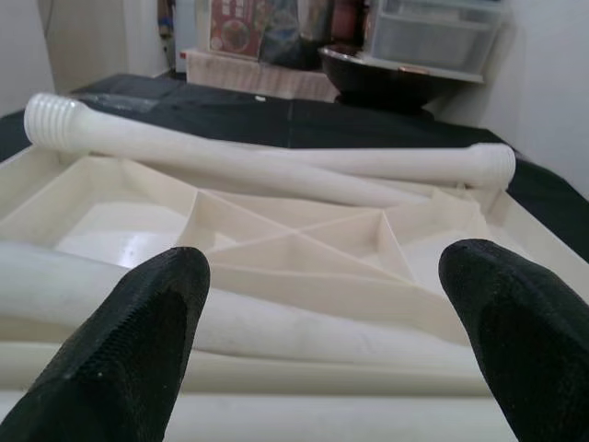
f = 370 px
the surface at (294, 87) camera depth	119 cm.
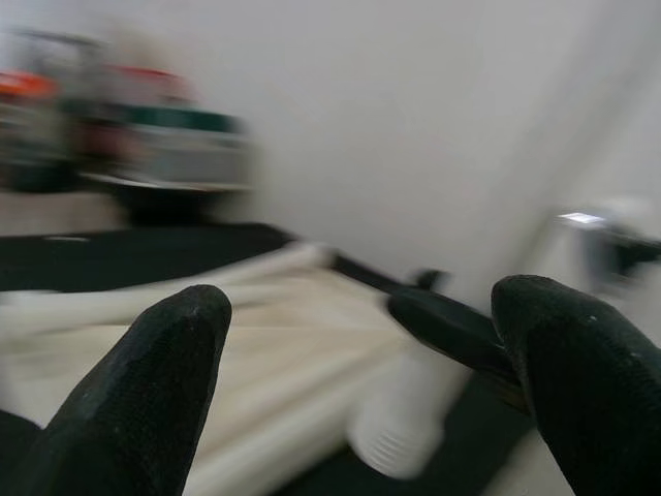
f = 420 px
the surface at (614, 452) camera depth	7 cm.
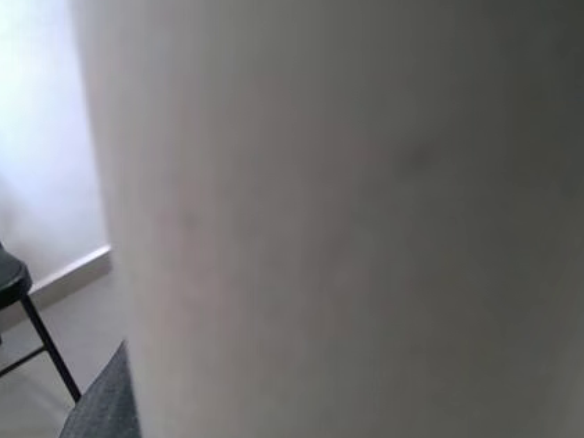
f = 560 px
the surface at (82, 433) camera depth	7 cm.
